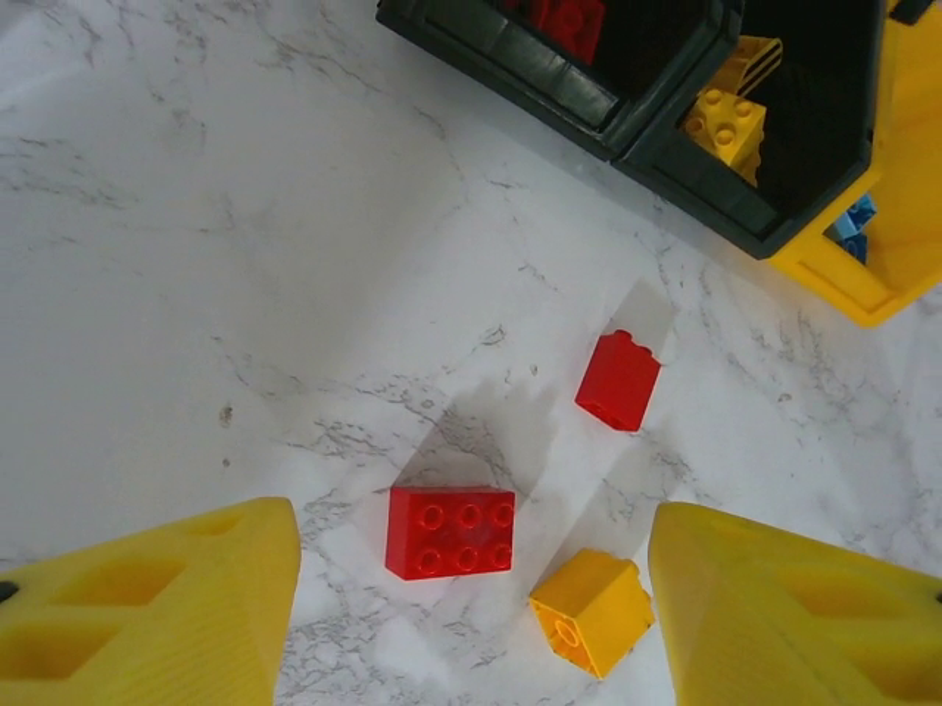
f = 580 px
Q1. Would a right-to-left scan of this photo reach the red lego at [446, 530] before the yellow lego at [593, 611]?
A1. no

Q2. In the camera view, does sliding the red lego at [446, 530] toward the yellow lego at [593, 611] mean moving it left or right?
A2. right

